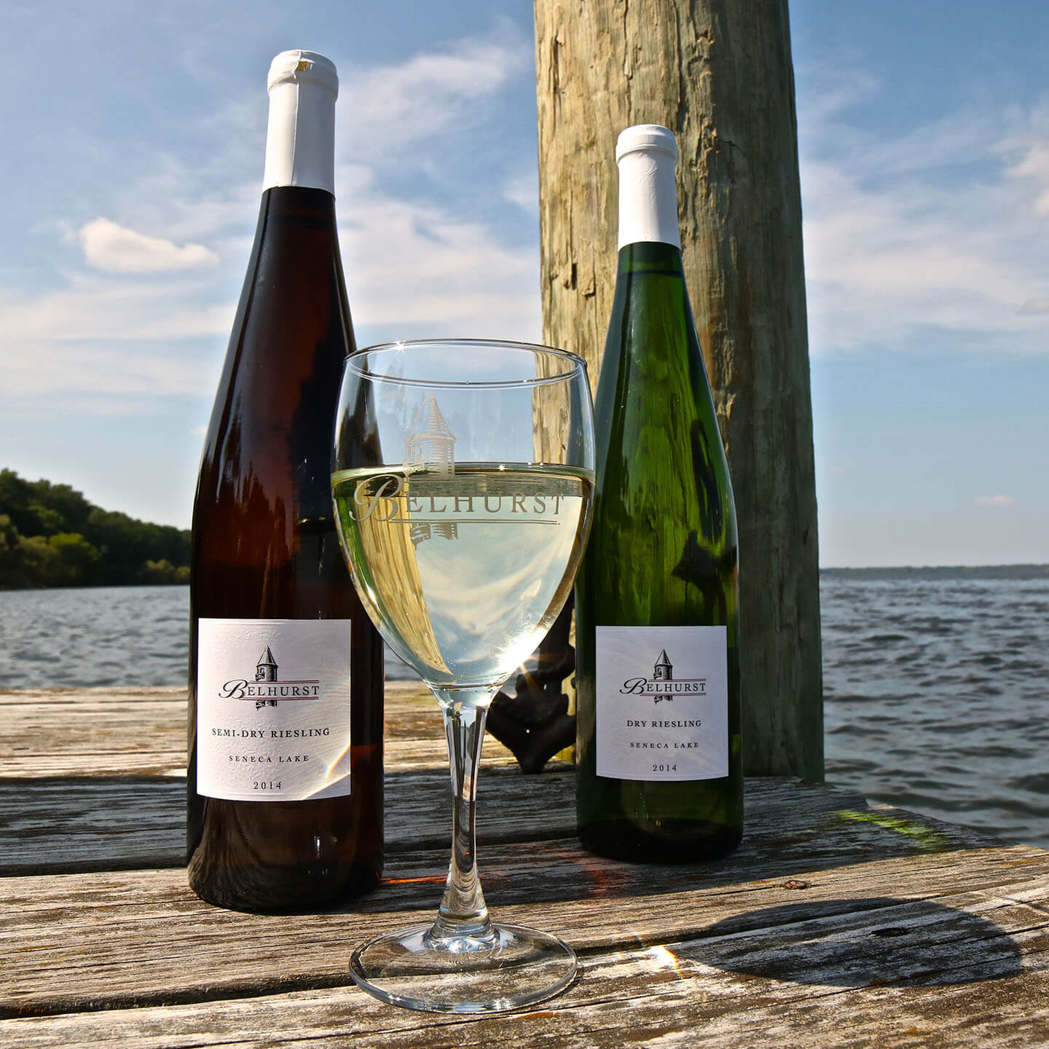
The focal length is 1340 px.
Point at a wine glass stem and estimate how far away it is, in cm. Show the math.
Location: (465, 805)
Opposite edges: (462, 948), (465, 691)
Size in pixels = √((465 - 462)² + (948 - 691)²) = 257 px
True size ≈ 7.9 cm
Depth = focal length · true size / size in pixels = 1340 · 7.9 / 257 = 41.2 cm
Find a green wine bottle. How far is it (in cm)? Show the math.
Location: (655, 559)
Opposite edges: (650, 124), (660, 858)
Size in pixels = √((660 - 650)² + (858 - 124)²) = 734 px
True size ≈ 33.0 cm
Depth = focal length · true size / size in pixels = 1340 · 33.0 / 734 = 60.2 cm
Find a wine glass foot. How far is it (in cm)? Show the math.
Location: (462, 969)
Opposite edges: (350, 972), (576, 967)
Size in pixels = √((576 - 350)² + (972 - 967)²) = 226 px
True size ≈ 6.7 cm
Depth = focal length · true size / size in pixels = 1340 · 6.7 / 226 = 39.7 cm
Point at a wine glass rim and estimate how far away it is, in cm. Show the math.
Location: (466, 342)
Opposite edges: (346, 359), (586, 365)
Size in pixels = √((586 - 346)² + (365 - 359)²) = 240 px
True size ≈ 7.3 cm
Depth = focal length · true size / size in pixels = 1340 · 7.3 / 240 = 40.8 cm
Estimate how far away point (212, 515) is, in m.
0.512
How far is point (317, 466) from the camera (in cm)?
50.5
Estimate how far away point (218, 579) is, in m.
0.492
